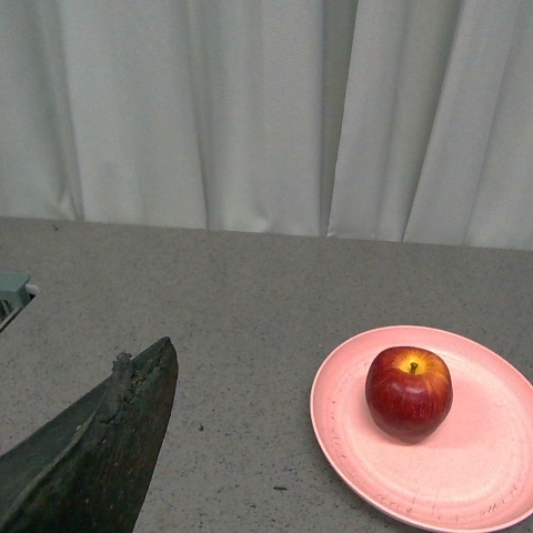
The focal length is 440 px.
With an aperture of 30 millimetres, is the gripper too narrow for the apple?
yes
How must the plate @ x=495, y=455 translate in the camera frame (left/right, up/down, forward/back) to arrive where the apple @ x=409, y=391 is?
left 84 millimetres, then up 66 millimetres, then back 25 millimetres
